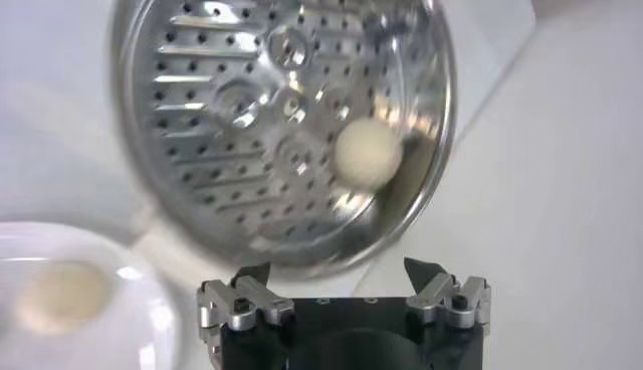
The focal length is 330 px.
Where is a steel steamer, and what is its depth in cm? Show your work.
Location: (201, 190)
Opposite edges: (128, 138), (451, 138)
Size in pixels = 451 − 128 = 323 px
Actual size ≈ 28.8 cm
Depth = focal length × actual size / size in pixels = 330 × 28.8 / 323 = 29.4 cm
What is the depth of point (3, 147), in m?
0.343
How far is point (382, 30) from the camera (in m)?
0.356
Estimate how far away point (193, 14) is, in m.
0.273
